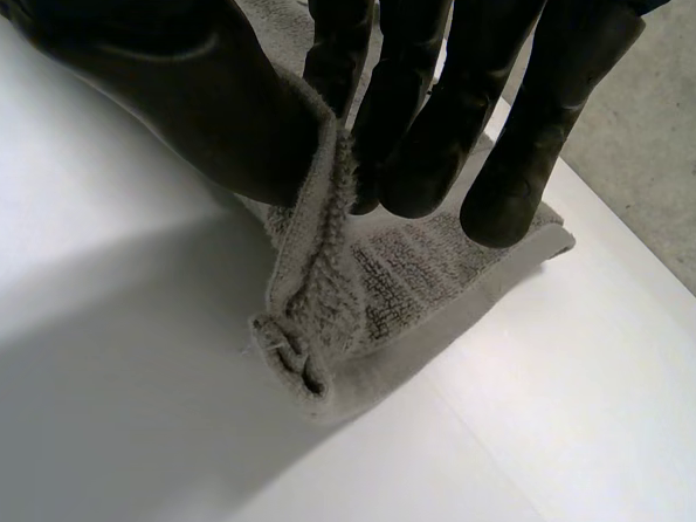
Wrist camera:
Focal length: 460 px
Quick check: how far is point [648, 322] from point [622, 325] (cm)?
Roughly 6.7 centimeters.

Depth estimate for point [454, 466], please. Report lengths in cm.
Roughly 18.3 centimeters.

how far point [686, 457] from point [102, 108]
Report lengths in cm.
Roughly 38.6 centimeters.

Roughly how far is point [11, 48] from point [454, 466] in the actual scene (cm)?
Roughly 23.9 centimeters.

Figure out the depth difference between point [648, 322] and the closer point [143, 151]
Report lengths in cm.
Roughly 22.5 centimeters.

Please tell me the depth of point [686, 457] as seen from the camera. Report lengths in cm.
Roughly 29.7 centimeters.

